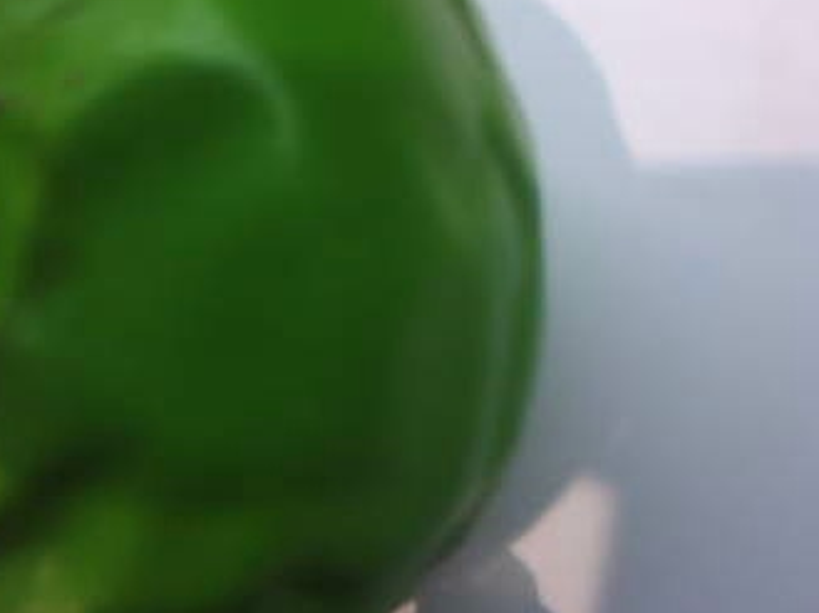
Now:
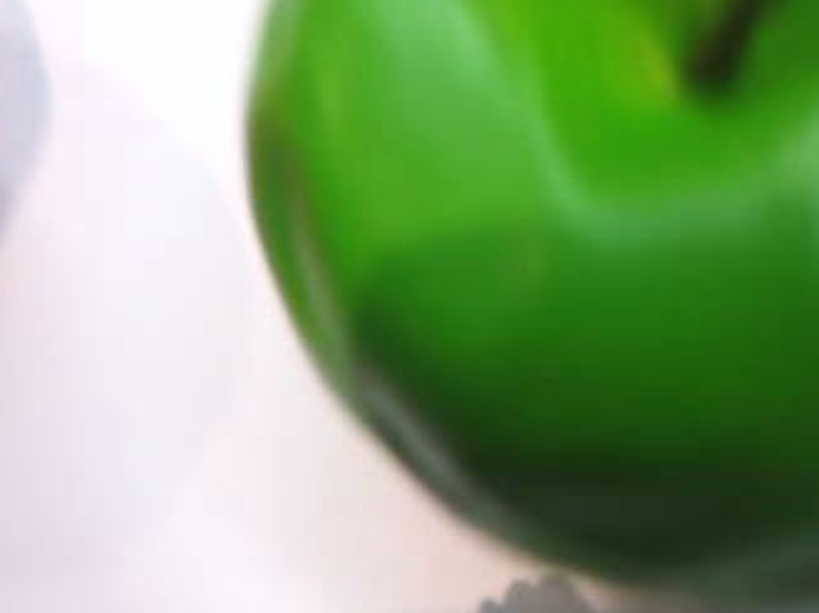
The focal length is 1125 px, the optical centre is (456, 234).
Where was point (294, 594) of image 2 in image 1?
out of view
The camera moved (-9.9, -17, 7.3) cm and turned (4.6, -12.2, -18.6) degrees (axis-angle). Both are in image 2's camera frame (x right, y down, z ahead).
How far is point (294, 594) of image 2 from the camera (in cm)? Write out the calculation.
Same point in image 1: out of view, so can't triangulate
Depth ≈ 14.0 cm
